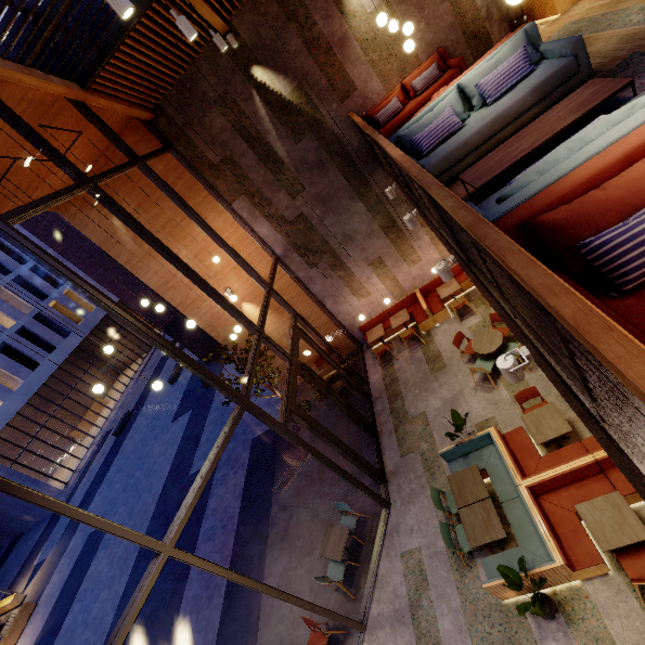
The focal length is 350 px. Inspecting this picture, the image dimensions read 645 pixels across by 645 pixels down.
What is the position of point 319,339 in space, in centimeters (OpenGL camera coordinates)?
(-8, -51, -1022)

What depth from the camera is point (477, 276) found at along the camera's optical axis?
3.29m

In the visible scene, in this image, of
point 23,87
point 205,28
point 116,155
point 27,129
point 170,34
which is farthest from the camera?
point 116,155

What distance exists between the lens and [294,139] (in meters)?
9.07

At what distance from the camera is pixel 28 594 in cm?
1847

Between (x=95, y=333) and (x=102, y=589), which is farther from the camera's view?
(x=95, y=333)

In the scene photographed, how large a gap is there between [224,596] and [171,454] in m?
9.84

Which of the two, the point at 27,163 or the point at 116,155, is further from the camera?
the point at 116,155

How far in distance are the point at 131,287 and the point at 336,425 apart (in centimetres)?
1609

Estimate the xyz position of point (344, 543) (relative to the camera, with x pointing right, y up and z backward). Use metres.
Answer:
(0.47, -4.68, -7.34)

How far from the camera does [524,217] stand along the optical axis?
2.05 meters

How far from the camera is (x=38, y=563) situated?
20.4 m

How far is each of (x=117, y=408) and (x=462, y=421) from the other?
32.5 metres

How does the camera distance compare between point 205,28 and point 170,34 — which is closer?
point 170,34

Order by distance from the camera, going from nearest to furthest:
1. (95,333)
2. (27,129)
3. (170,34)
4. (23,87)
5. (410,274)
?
(27,129)
(23,87)
(170,34)
(410,274)
(95,333)

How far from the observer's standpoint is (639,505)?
17.5 ft

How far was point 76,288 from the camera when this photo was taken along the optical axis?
4.67 m

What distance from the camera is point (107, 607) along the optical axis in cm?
1329

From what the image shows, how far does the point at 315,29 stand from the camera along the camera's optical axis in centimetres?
782

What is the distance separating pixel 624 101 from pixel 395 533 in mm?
8177

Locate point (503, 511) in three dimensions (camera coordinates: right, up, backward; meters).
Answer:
(3.44, -3.57, -6.49)

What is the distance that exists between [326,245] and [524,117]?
6.78 meters

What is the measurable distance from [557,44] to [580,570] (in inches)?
283
